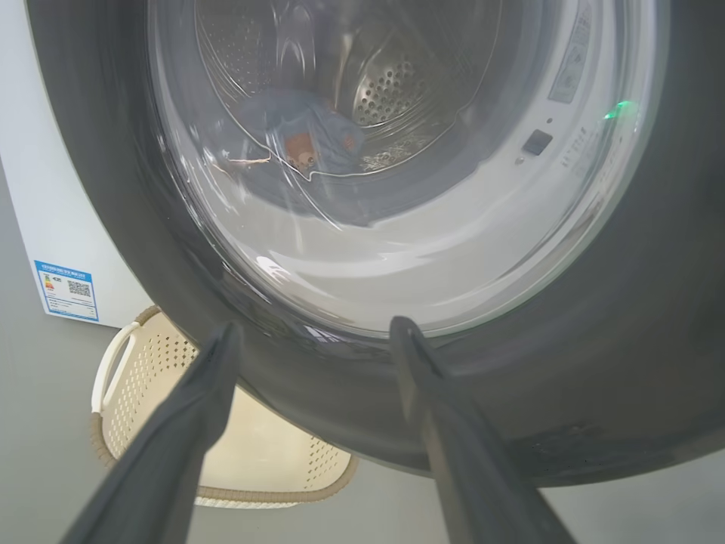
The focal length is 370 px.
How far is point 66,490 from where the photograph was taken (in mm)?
360

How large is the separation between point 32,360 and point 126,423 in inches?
6.52

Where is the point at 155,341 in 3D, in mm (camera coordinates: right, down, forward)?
(-253, 86, 434)

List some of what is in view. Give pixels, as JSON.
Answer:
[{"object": "door glass", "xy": [304, 136]}]

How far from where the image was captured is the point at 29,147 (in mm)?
292

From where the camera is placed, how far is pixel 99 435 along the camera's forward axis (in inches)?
12.11

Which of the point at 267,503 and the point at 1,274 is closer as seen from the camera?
the point at 267,503

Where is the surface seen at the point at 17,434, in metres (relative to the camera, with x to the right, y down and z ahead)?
(-0.385, 0.183, 0.371)

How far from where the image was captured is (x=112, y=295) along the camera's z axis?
433 millimetres

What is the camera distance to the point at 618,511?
0.625 metres

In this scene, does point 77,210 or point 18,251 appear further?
point 18,251

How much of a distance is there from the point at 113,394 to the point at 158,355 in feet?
0.339

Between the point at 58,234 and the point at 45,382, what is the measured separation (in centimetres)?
19.8

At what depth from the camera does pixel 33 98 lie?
264 millimetres

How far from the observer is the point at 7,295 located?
1.515ft

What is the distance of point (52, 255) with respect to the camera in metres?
0.381

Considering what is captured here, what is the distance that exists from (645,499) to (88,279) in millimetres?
931

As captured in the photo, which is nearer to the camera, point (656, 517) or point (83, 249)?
point (83, 249)
